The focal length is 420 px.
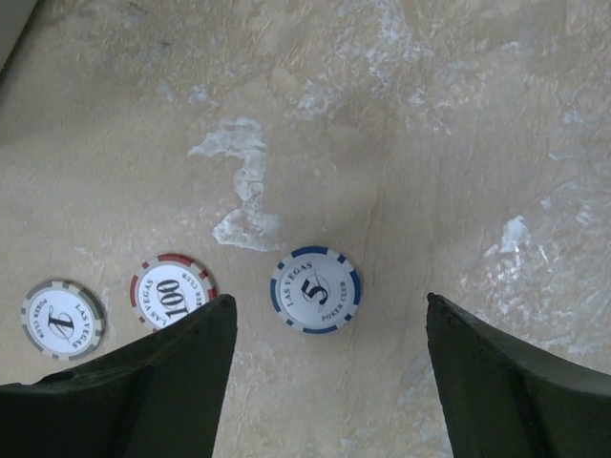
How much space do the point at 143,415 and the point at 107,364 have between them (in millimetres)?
14

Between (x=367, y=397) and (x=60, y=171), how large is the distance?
0.173 meters

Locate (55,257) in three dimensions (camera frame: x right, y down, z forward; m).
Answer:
(-0.116, 0.013, 0.200)

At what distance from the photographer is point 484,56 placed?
15.9cm

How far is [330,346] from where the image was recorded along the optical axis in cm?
18.9

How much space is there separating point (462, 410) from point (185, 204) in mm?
137

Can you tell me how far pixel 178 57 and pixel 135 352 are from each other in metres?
0.130

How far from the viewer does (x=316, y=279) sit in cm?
18.3

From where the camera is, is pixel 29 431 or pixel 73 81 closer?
pixel 29 431

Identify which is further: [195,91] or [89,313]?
[89,313]

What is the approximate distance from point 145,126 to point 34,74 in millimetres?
52

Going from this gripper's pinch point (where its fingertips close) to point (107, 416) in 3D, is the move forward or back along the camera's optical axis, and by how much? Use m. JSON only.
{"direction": "back", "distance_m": 0.082}

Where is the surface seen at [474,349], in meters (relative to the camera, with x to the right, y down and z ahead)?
(0.041, 0.029, 0.096)

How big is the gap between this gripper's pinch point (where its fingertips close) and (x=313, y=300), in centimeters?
3.8

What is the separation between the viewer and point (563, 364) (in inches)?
3.10

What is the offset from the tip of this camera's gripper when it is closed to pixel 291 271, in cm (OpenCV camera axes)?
(-1.5, -0.9, 3.7)

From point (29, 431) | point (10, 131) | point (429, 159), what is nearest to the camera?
point (29, 431)

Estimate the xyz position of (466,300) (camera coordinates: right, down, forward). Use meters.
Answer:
(0.071, 0.031, 0.177)

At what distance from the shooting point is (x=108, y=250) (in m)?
0.196

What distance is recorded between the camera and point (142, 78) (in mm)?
179

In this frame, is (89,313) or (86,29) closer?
(86,29)

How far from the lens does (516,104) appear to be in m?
0.160

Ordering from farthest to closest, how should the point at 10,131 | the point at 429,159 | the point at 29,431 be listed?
the point at 10,131 → the point at 429,159 → the point at 29,431

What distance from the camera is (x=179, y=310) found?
0.635 ft

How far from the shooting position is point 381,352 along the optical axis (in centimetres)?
18.6

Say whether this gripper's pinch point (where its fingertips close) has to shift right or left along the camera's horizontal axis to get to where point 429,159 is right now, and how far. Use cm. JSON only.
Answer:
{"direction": "right", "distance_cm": 4.2}

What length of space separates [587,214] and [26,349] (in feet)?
0.877
